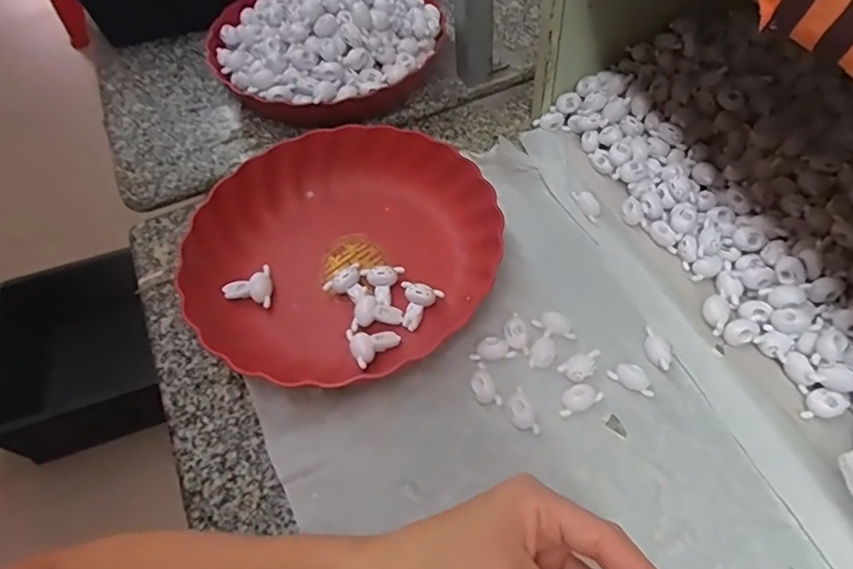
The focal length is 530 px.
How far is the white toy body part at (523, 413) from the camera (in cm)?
36.7
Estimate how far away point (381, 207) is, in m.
0.413
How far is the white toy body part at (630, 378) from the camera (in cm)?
37.9
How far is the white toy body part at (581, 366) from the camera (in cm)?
38.6
